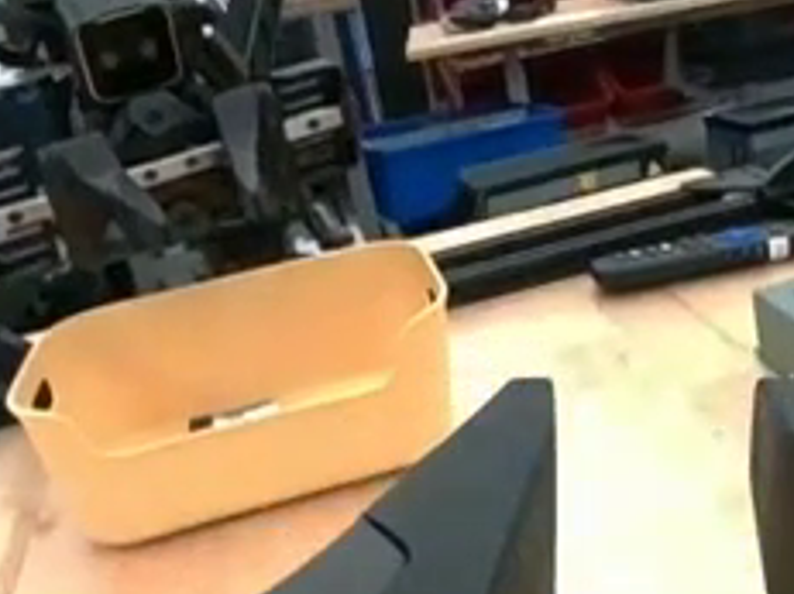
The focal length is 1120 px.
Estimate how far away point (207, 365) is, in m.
0.606
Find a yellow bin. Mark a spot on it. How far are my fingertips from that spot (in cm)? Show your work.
Where the fingertips would meet: pixel (660, 414), depth ≈ 10.9 cm
Yellow bin: pixel (266, 427), depth ≈ 49.2 cm
Forward = object depth - fingertip depth = 49.2 - 10.9 = 38.3 cm
Right of the fingertips ≈ -13.7 cm
Down from the fingertips ≈ 7.1 cm
Straight-line distance = sqrt(forward^2 + right^2 + down^2) = sqrt(38.3^2 + (-13.7)^2 + 7.1^2) = 41.3 cm
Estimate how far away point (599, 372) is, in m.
0.598
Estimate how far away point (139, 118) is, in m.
0.517
